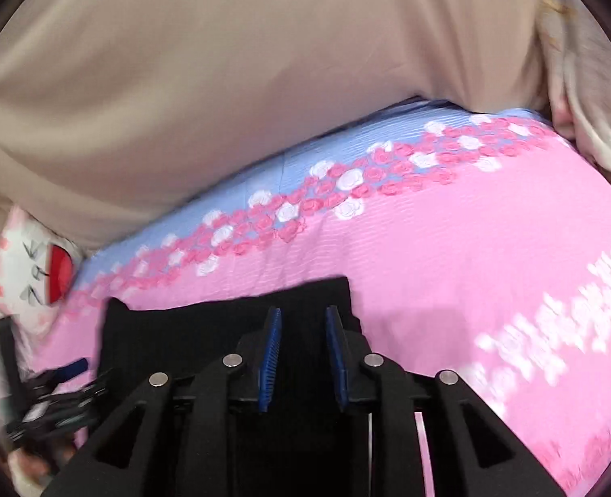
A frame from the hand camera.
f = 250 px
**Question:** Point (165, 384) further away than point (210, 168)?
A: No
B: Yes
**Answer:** A

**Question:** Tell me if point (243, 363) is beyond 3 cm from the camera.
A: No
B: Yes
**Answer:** B

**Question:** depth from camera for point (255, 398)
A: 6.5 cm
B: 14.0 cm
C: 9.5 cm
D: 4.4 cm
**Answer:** A

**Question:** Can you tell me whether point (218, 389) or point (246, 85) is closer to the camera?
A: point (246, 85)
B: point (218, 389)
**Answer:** B

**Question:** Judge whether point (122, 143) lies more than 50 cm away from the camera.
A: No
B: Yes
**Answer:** A

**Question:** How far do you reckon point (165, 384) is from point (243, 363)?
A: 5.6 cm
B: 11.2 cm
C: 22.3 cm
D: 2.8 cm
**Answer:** D

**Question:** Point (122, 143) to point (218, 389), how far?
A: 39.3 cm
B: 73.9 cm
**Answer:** A

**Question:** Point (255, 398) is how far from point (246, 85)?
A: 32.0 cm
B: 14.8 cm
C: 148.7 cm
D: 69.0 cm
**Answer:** A

